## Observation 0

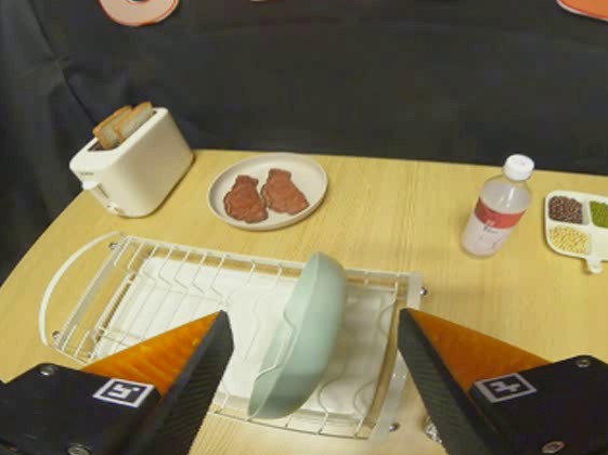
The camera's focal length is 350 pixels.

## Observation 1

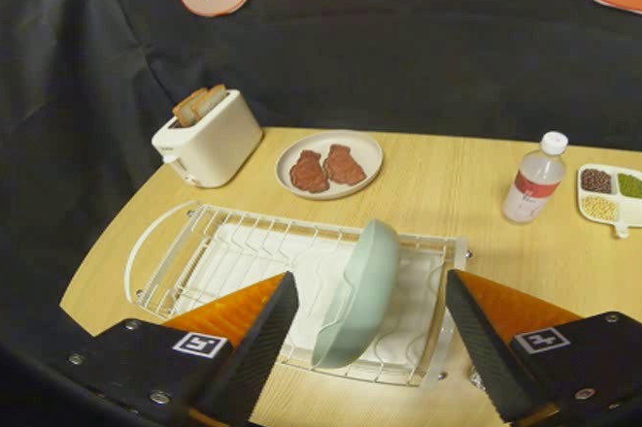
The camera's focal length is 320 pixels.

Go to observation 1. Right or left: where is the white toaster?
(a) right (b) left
b
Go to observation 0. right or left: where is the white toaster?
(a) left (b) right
a
